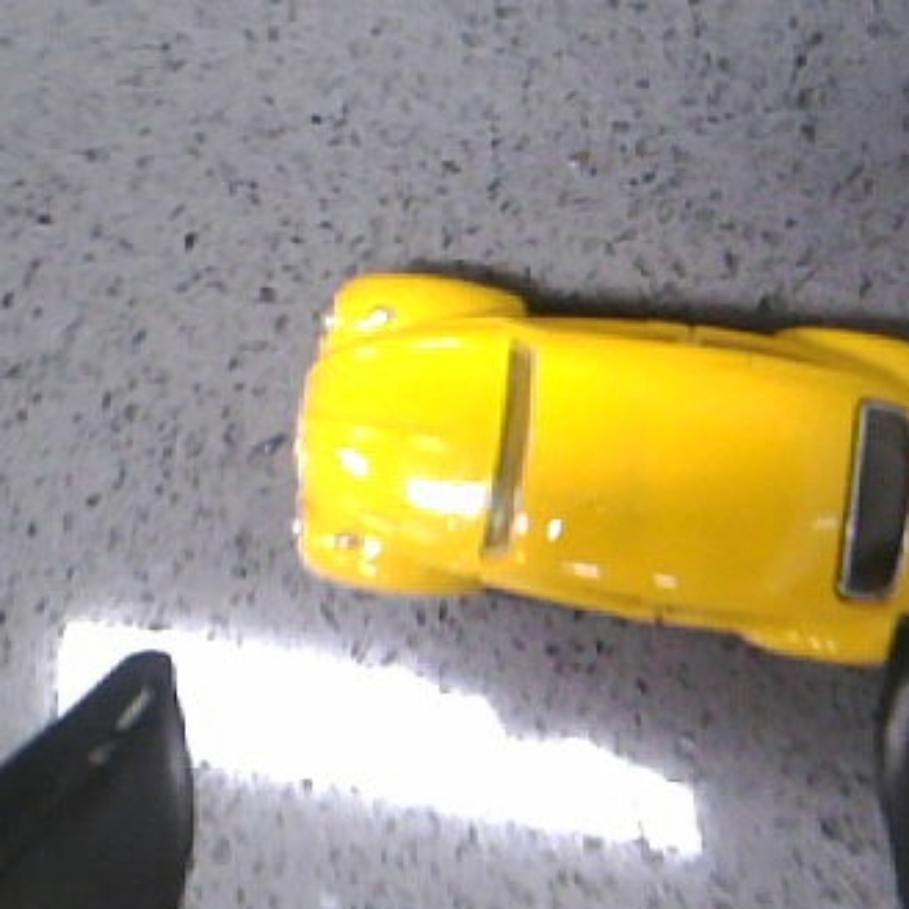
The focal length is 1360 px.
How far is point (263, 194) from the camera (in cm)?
22.6
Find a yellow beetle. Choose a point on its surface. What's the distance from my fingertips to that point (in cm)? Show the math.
Where the fingertips would meet: at (556, 739), depth ≈ 11.7 cm
Yellow beetle: at (791, 487), depth ≈ 17.9 cm
Ahead = object depth - fingertip depth = 17.9 - 11.7 = 6.2 cm
Right of the fingertips ≈ 3.2 cm
Down from the fingertips ≈ -1.6 cm
Total distance = √(ahead² + right² + down²) = √(6.2² + 3.2² + (-1.6)²) = 7.2 cm
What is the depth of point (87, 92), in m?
0.231
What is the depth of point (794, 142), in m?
0.215
